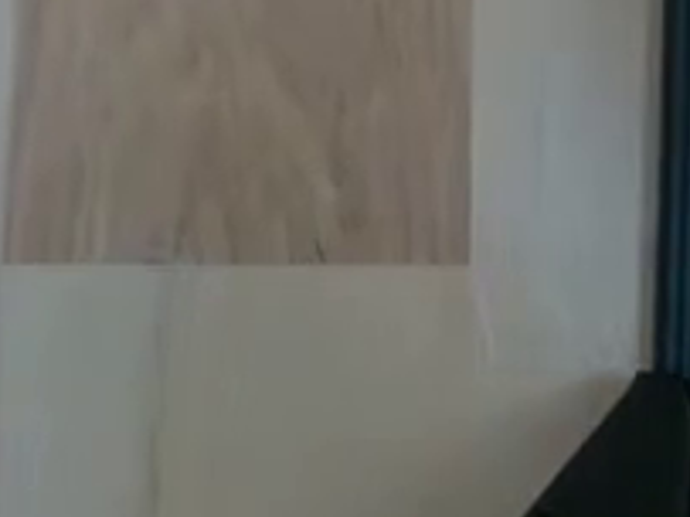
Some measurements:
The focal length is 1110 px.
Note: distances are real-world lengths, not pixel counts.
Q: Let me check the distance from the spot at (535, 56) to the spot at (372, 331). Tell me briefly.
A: 3.4 cm
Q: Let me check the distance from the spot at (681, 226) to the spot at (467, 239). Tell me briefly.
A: 2.2 cm
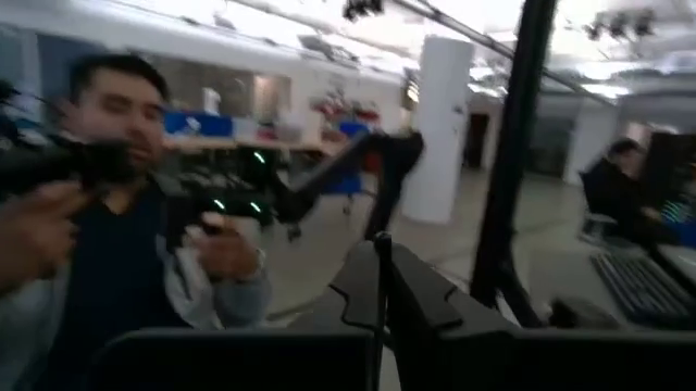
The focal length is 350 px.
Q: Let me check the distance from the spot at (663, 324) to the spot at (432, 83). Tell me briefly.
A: 372.2 cm
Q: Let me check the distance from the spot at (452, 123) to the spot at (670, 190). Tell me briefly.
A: 211.9 cm
